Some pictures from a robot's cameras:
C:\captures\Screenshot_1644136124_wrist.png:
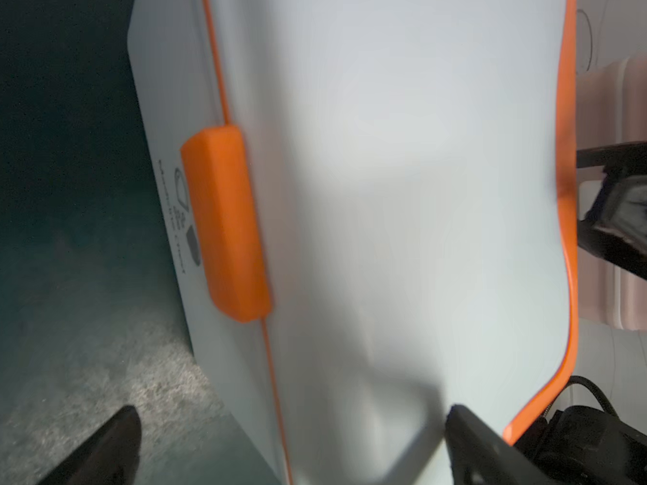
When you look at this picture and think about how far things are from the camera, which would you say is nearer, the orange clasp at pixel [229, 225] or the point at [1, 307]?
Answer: the orange clasp at pixel [229, 225]
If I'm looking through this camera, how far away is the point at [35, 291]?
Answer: approx. 150 mm
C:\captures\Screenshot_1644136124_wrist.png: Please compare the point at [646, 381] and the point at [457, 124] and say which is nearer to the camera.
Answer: the point at [457, 124]
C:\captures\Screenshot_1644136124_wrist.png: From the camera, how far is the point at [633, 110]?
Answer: approx. 268 mm
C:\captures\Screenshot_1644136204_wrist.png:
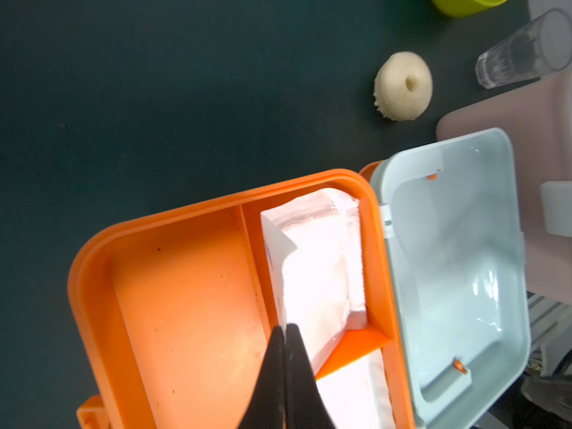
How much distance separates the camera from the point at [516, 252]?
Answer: approx. 223 mm
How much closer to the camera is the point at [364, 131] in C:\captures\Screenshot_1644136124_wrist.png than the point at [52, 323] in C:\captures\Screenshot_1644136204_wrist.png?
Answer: 135 mm
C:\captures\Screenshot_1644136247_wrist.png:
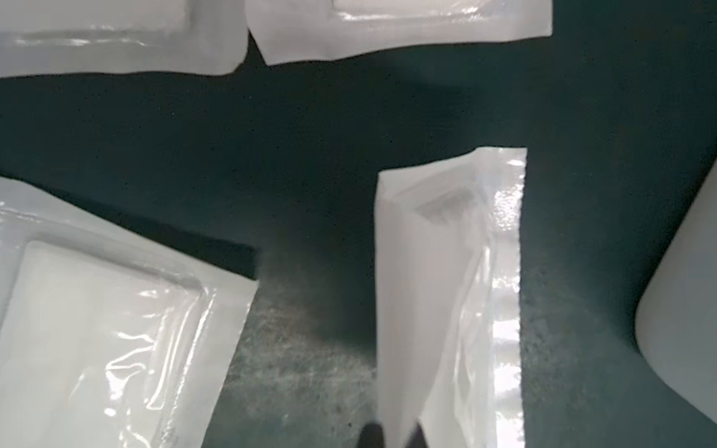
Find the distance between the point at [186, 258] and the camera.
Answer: approx. 170 mm
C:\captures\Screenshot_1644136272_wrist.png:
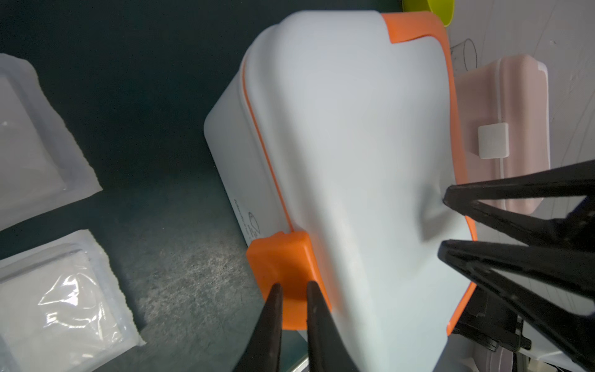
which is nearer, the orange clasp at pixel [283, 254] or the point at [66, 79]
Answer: the orange clasp at pixel [283, 254]
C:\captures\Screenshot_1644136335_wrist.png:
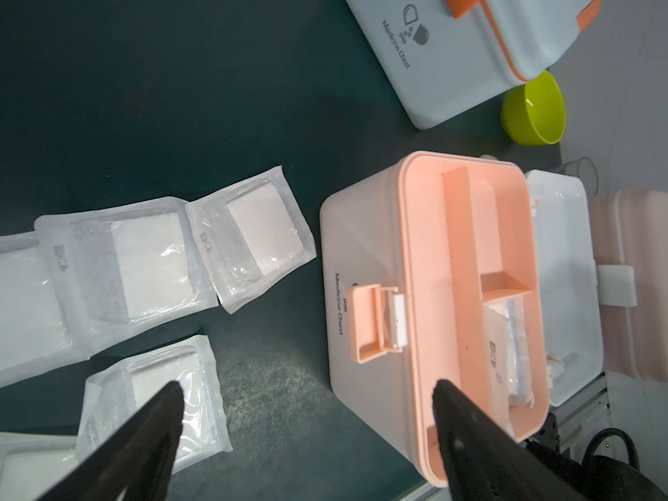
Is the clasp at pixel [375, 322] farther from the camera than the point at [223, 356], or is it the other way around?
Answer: the point at [223, 356]
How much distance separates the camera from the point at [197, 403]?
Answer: approx. 231 mm
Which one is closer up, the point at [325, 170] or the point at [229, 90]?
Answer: the point at [229, 90]
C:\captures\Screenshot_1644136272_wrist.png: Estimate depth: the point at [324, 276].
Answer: approx. 98 mm
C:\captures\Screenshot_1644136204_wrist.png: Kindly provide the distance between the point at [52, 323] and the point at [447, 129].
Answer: approx. 445 mm
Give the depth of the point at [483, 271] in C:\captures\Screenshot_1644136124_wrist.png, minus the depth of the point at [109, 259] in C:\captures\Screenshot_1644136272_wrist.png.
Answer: -58 mm
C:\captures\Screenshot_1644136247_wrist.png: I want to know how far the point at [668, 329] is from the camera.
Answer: approx. 192 mm
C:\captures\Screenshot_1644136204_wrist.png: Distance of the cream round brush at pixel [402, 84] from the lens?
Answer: approx. 258 mm
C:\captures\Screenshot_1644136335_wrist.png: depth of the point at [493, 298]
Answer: approx. 248 mm
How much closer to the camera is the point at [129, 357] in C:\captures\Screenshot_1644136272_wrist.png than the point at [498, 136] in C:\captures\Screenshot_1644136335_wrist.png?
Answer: 318 mm
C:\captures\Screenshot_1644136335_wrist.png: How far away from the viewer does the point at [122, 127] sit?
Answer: approx. 213 mm
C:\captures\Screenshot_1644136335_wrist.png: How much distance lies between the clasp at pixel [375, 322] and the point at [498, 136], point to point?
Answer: approx. 440 mm
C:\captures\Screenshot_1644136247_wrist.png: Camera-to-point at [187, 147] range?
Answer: approx. 165 mm
